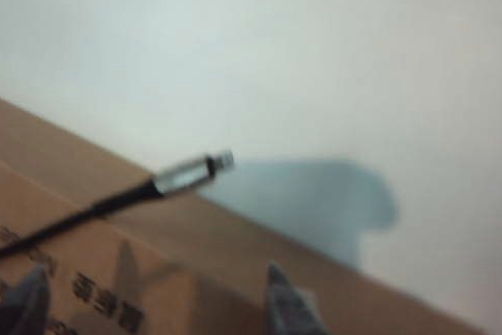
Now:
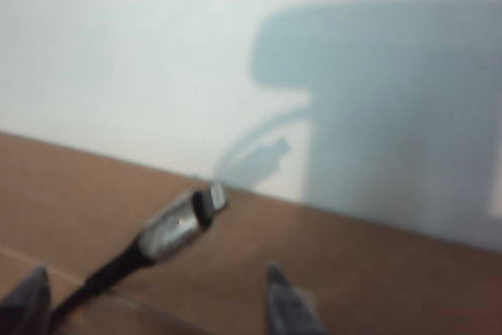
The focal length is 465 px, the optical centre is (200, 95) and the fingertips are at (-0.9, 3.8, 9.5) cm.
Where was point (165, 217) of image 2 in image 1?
[179, 167]
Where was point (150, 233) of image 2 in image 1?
[163, 176]
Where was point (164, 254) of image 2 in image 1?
[174, 191]
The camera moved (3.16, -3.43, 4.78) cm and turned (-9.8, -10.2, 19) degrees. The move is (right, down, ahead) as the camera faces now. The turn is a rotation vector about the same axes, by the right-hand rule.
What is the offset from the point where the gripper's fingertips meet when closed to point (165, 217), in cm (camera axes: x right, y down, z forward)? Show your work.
In image 1: (179, 167)
Lens distortion: small
Corrected for the turn = (179, 167) rotated by (9.8, 10.2, -19) degrees = (272, 78)
Shift in y = 78 - 217 = -139 px
Pixels from centre = 78 - 95 = -17 px
Depth = (focal length * move down - pixels from centre * move ahead) / shift = (465 * (-3.43) - (-17) * 4.78) / (-139) = (-1594.95 - (-81.26)) / (-139) = -1513.69 / (-139) = 10.9 cm
Right of the camera = (x - centre x) * depth / focal length = (165 - 200) * 10.9 / 465 = -0.8 cm
Down from the camera = (y - centre y) * depth / focal length = (217 - 95) * 10.9 / 465 = 2.9 cm
From the fingertips = (right, down, depth) - fingertips = (-0.8, 2.9, 10.9) - (-0.9, 3.8, 9.5) = (0.1, -0.9, 1.4) cm
Between the fingers? no
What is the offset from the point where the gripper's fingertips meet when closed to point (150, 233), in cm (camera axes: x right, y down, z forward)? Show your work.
In image 1: (163, 176)
Lens distortion: small
Corrected for the turn = (163, 176) rotated by (9.8, 10.2, -19) degrees = (260, 91)
Shift in y = 91 - 233 = -142 px
Pixels from centre = 91 - 95 = -4 px
Depth = (focal length * move down - pixels from centre * move ahead) / shift = (465 * (-3.43) - (-4) * 4.78) / (-142) = (-1594.95 - (-19.12)) / (-142) = -1575.83 / (-142) = 11.1 cm
Right of the camera = (x - centre x) * depth / focal length = (150 - 200) * 11.1 / 465 = -1.2 cm
Down from the camera = (y - centre y) * depth / focal length = (233 - 95) * 11.1 / 465 = 3.3 cm
From the fingertips = (right, down, depth) - fingertips = (-1.2, 3.3, 11.1) - (-0.9, 3.8, 9.5) = (-0.3, -0.5, 1.6) cm
Between the fingers? no
